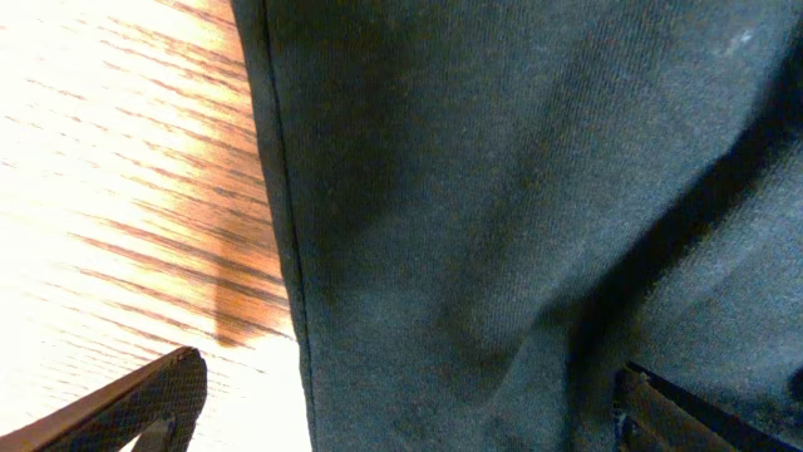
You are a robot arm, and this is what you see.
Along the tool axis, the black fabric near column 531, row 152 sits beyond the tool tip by 1 centimeter.
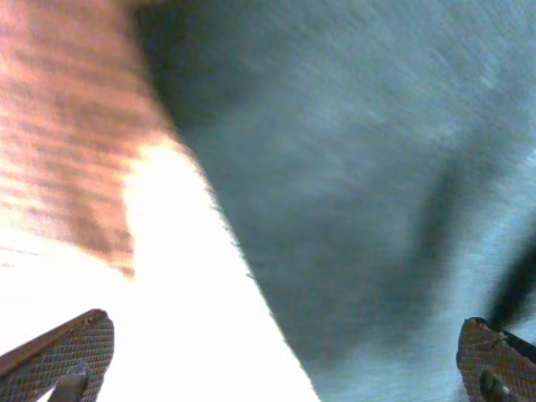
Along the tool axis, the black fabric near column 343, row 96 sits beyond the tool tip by 3 centimeters.
